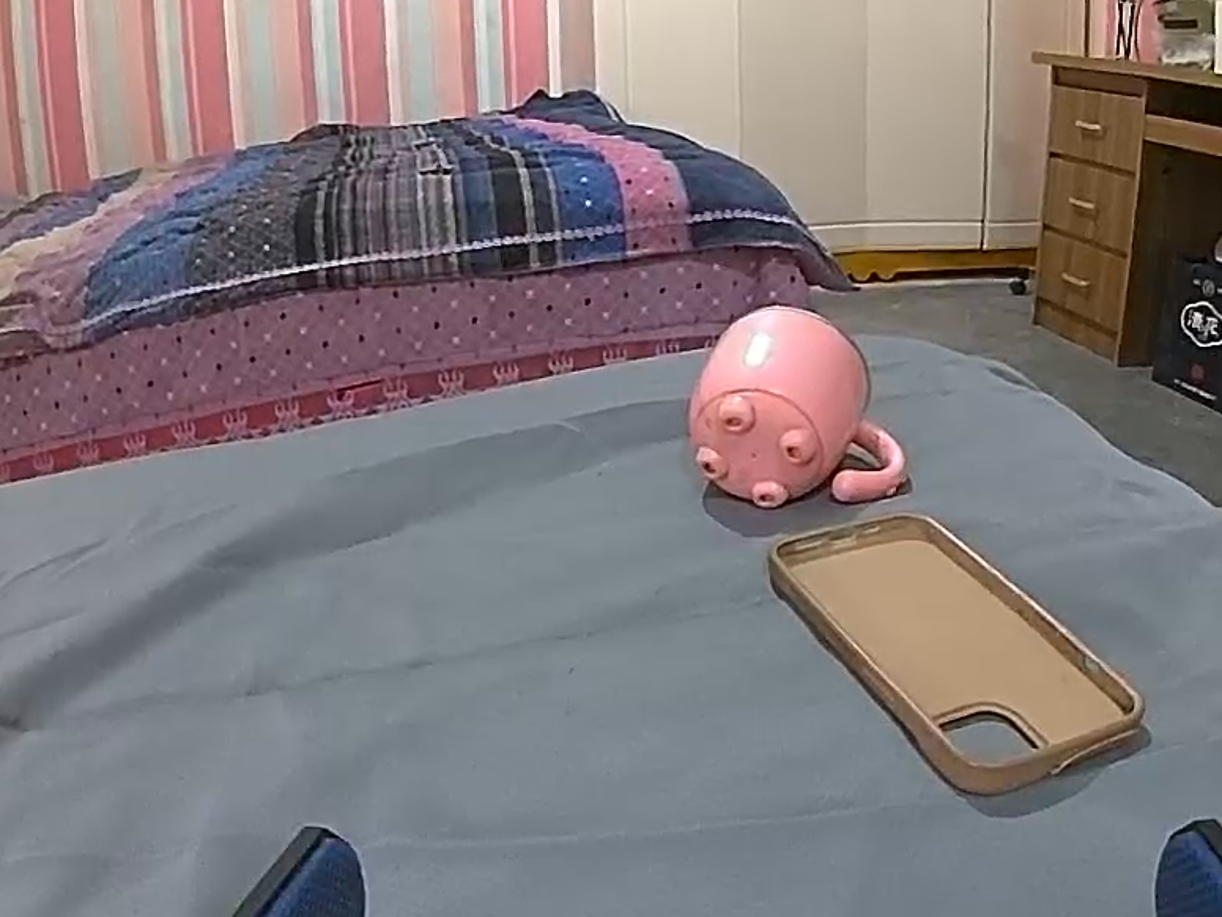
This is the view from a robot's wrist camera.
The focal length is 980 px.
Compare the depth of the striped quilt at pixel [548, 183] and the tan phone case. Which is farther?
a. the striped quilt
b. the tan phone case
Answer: a
